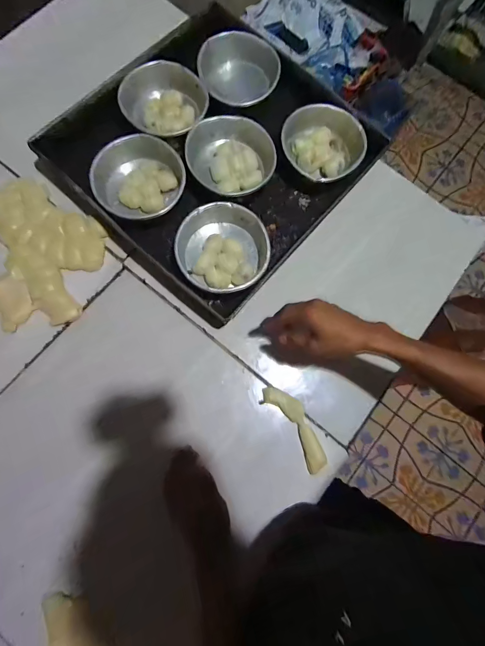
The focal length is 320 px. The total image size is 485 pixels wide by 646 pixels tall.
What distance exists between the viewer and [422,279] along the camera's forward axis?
0.706 m

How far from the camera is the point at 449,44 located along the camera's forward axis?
79.10 inches

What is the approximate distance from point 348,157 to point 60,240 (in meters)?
0.563

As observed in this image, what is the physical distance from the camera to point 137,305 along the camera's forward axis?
1.811 ft

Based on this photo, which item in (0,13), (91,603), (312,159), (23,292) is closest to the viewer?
(91,603)

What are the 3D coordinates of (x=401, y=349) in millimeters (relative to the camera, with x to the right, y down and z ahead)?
(197, 33, 393)

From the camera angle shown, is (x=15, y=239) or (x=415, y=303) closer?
(x=15, y=239)

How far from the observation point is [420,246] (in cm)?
69.0

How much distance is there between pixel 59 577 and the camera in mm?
448

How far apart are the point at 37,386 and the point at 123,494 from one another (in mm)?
226

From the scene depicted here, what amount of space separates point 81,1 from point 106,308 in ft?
2.178

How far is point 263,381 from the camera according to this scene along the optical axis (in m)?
0.538

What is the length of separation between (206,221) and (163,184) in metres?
0.106

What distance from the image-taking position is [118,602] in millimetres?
454

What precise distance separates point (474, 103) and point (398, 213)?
1.994 meters

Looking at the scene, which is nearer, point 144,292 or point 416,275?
point 144,292

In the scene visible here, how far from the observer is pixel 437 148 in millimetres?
1786

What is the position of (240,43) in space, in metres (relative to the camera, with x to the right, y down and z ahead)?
(-0.003, -0.534, 0.604)

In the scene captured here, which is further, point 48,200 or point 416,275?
point 416,275

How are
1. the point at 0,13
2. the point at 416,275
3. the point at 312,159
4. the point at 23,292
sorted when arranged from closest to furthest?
the point at 23,292, the point at 312,159, the point at 416,275, the point at 0,13

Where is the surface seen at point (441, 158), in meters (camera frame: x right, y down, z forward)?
(1.134, -0.937, 1.797)

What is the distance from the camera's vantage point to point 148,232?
0.550m

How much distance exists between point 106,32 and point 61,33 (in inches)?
3.66
